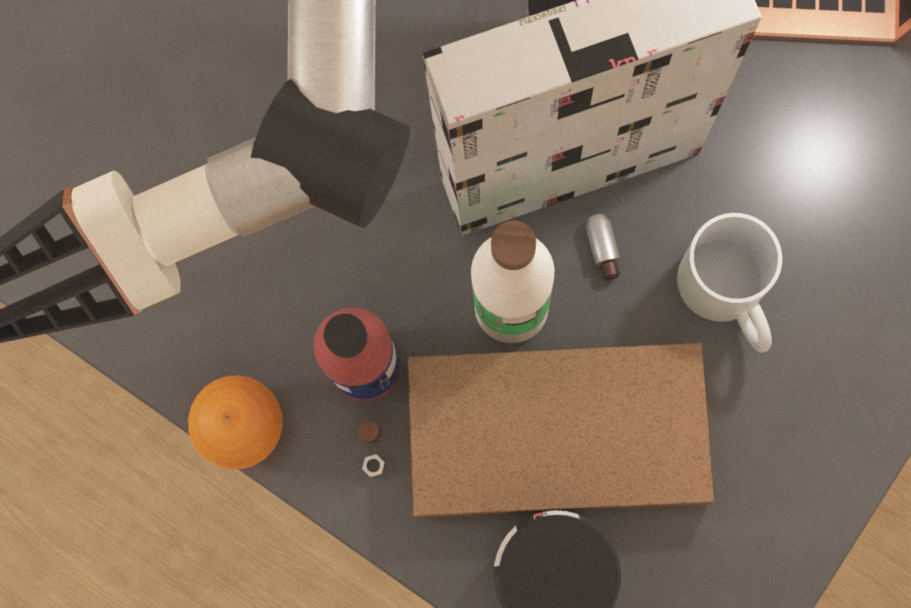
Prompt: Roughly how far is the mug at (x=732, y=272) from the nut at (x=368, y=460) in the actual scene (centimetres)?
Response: 33.0 centimetres

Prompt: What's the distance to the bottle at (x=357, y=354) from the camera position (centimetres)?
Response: 103.9 centimetres

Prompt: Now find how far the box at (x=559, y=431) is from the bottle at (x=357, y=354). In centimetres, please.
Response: 19.1 centimetres

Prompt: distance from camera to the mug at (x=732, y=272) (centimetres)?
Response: 118.8 centimetres

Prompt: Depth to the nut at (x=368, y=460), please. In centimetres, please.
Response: 116.5 centimetres

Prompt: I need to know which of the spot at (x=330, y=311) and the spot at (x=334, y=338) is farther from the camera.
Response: The spot at (x=330, y=311)

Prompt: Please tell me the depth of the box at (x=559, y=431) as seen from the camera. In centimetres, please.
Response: 113.9 centimetres

